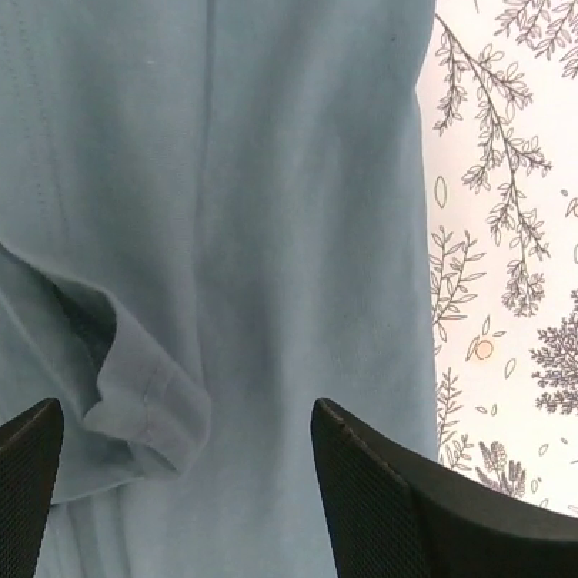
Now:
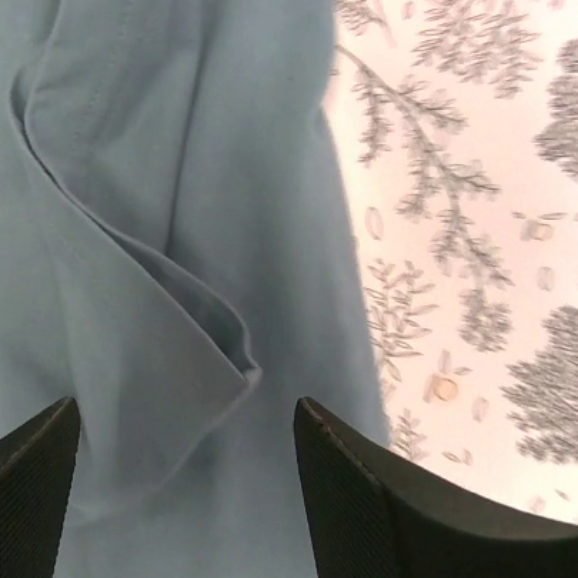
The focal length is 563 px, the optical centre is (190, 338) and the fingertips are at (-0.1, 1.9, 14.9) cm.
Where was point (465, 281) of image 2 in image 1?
[512, 252]
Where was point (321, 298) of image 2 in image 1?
[400, 267]
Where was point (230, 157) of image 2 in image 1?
[326, 116]
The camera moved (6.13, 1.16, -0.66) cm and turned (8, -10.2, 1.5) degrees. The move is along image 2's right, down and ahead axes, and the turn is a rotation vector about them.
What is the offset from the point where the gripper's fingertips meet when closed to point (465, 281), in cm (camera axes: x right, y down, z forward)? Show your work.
Match in image 1: (512, 252)
Lens distortion: small
Corrected for the turn = (512, 252) rotated by (-8, 10.2, -1.5) degrees = (654, 315)
Parallax in x = 654 - 465 = 189 px
Pixels from centre = 654 - 190 = 464 px
Depth = (focal length · move right - pixels from centre · move ahead) / parallax = (563 · 6.13 - 464 · (-0.66)) / 189 = (3451.19 - (-306.24)) / 189 = 3757.43 / 189 = 19.9 cm
Right of the camera = (x - centre x) · depth / focal length = (465 - 190) · 19.9 / 563 = 9.7 cm
Down from the camera = (y - centre y) · depth / focal length = (281 - 338) · 19.9 / 563 = -2.0 cm
Offset = (right, down, depth) - fingertips = (9.7, -2.0, 19.9) - (-0.1, 1.9, 14.9) = (9.8, -3.9, 5.0) cm
Between the fingers? no
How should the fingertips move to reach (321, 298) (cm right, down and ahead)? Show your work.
Match in image 1: (400, 267)
Lens distortion: small
Corrected for the turn = (400, 267) rotated by (-8, 10.2, -1.5) degrees = (520, 336)
Parallax in x = 520 - 321 = 199 px
Pixels from centre = 520 - 190 = 330 px
Depth = (focal length · move right - pixels from centre · move ahead) / parallax = (563 · 6.13 - 330 · (-0.66)) / 199 = (3451.19 - (-217.8)) / 199 = 3668.99 / 199 = 18.4 cm
Right of the camera = (x - centre x) · depth / focal length = (321 - 190) · 18.4 / 563 = 4.3 cm
Down from the camera = (y - centre y) · depth / focal length = (298 - 338) · 18.4 / 563 = -1.3 cm
Offset = (right, down, depth) - fingertips = (4.3, -1.3, 18.4) - (-0.1, 1.9, 14.9) = (4.4, -3.2, 3.5) cm
Between the fingers? no
